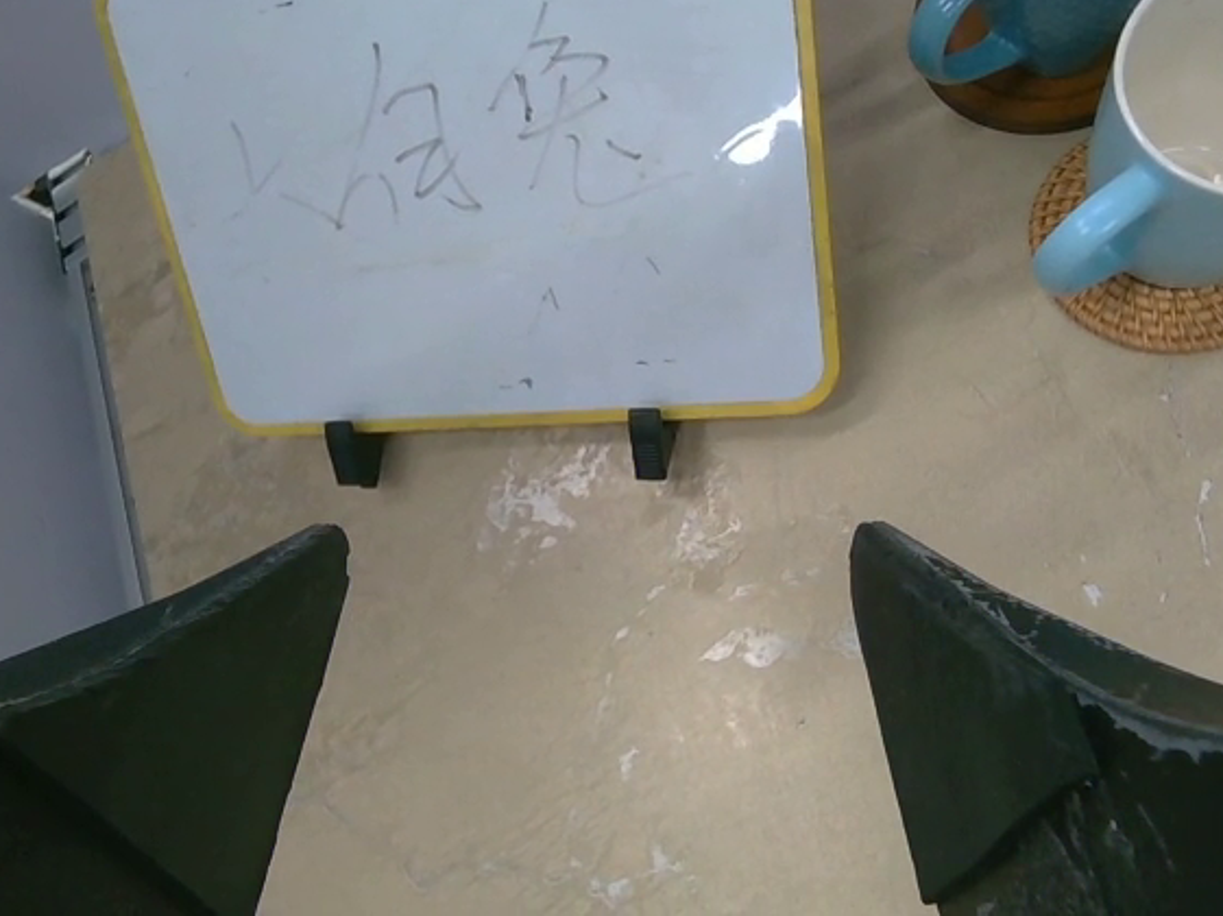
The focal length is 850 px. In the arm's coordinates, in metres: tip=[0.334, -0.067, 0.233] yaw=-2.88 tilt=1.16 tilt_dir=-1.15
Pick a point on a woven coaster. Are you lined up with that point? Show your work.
Woven coaster: pixel (1123, 310)
Spot straight below the gripper: (797, 613)
Offset right in the picture ~ 0.134 m
Offset up in the picture ~ 0.110 m
Picture right, in the arm's axes = (cos(yaw), sin(yaw)) = (cos(-2.88), sin(-2.88)) = (-0.966, -0.259)
Picture up, in the arm's axes = (-sin(yaw), cos(yaw)) = (0.259, -0.966)
Move = offset right * picture right + offset up * picture up = 0.134 * (-0.966, -0.259) + 0.110 * (0.259, -0.966) = (-0.101, -0.141) m
Target = tip + move = (0.334, -0.067) + (-0.101, -0.141) = (0.233, -0.208) m
Distance to move = sqrt((-0.101)**2 + (-0.141)**2) = 0.173 m
Lined up (within 0.02 m)? 0.173 >= 0.02, so no
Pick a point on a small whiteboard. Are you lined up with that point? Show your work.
Small whiteboard: pixel (480, 129)
Spot straight below the gripper: (797, 613)
Offset right in the picture ~ -0.098 m
Offset up in the picture ~ 0.180 m
Picture right, in the arm's axes = (cos(yaw), sin(yaw)) = (cos(-2.88), sin(-2.88)) = (-0.966, -0.259)
Picture up, in the arm's axes = (-sin(yaw), cos(yaw)) = (0.259, -0.966)
Move = offset right * picture right + offset up * picture up = -0.098 * (-0.966, -0.259) + 0.180 * (0.259, -0.966) = (0.141, -0.148) m
Target = tip + move = (0.334, -0.067) + (0.141, -0.148) = (0.475, -0.215) m
Distance to move = sqrt(0.141**2 + (-0.148)**2) = 0.204 m
Lined up (within 0.02 m)? 0.204 >= 0.02, so no
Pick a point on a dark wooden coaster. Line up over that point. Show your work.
Dark wooden coaster: pixel (1016, 99)
Spot straight below the gripper: (797, 613)
Offset right in the picture ~ 0.106 m
Offset up in the picture ~ 0.204 m
Picture right, in the arm's axes = (cos(yaw), sin(yaw)) = (cos(-2.88), sin(-2.88)) = (-0.966, -0.259)
Picture up, in the arm's axes = (-sin(yaw), cos(yaw)) = (0.259, -0.966)
Move = offset right * picture right + offset up * picture up = 0.106 * (-0.966, -0.259) + 0.204 * (0.259, -0.966) = (-0.050, -0.225) m
Target = tip + move = (0.334, -0.067) + (-0.050, -0.225) = (0.284, -0.292) m
Distance to move = sqrt((-0.050)**2 + (-0.225)**2) = 0.230 m
Lined up before the move (within 0.02 m)? 0.230 >= 0.02, so no
